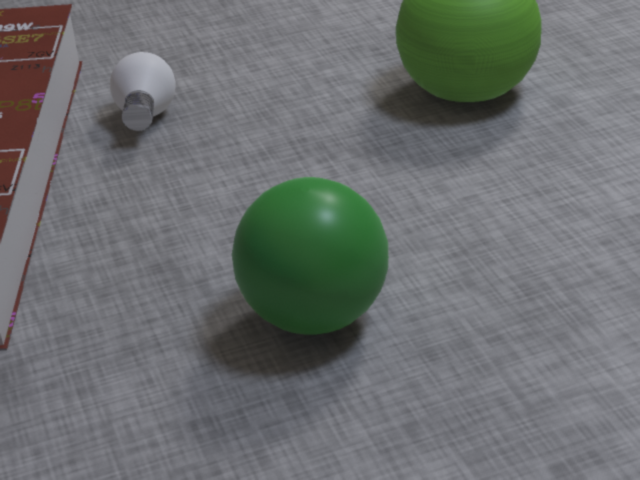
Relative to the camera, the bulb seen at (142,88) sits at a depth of fifty-nine centimetres.
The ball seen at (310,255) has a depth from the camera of forty-four centimetres.
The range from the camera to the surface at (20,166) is fifty-two centimetres.
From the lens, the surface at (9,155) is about fifty-three centimetres away.
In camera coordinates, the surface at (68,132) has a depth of sixty-one centimetres.
